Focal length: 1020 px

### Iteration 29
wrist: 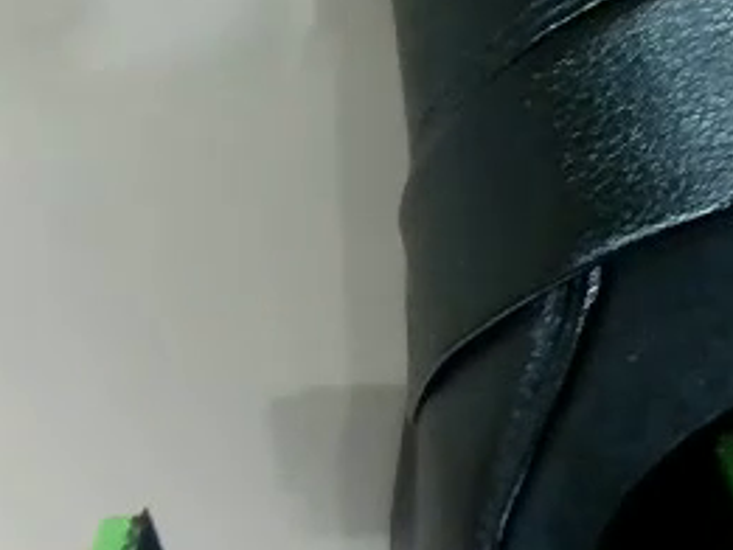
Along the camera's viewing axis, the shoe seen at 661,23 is 0.09 m out.
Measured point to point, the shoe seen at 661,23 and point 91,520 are 0.15 m apart.
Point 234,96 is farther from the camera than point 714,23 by 0.08 m.

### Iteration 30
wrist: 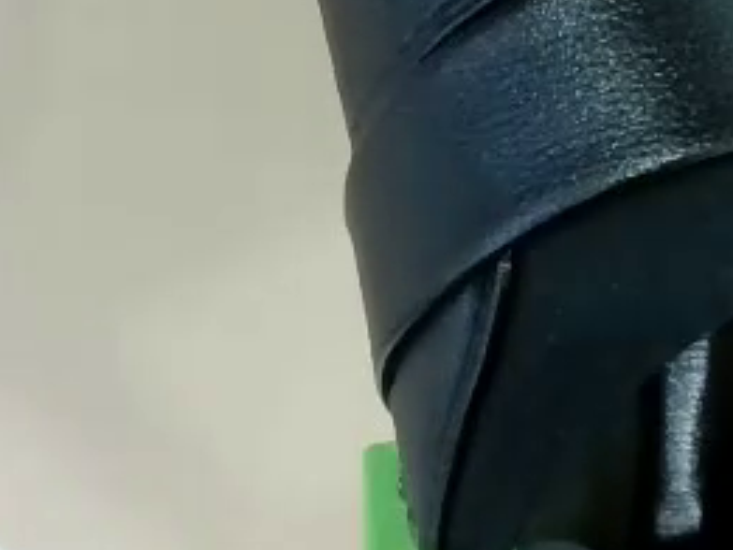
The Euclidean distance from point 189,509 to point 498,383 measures 0.38 m.

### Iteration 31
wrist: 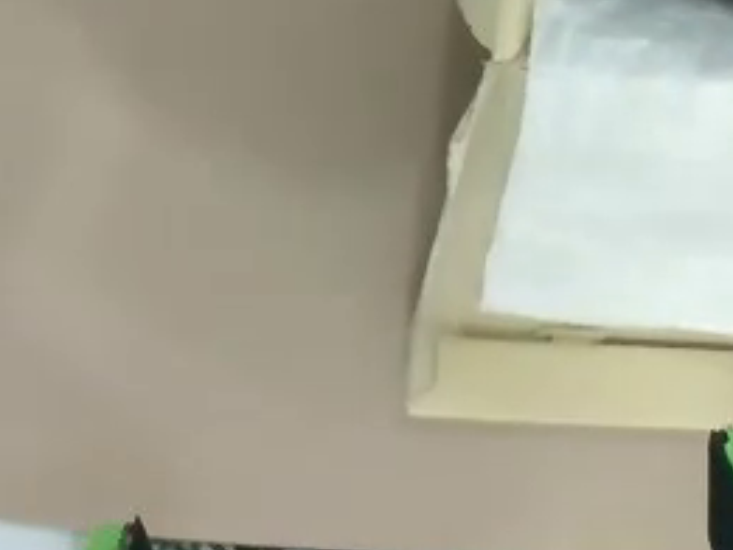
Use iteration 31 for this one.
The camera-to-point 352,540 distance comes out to 0.58 m.
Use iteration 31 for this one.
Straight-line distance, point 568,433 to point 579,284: 0.14 m.
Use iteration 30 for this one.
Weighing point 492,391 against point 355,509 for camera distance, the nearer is point 492,391.
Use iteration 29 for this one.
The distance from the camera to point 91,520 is 0.19 m.
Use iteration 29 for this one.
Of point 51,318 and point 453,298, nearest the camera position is point 453,298.
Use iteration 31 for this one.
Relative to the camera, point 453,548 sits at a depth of 0.59 m.
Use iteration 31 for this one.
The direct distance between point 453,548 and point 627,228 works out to 0.27 m.
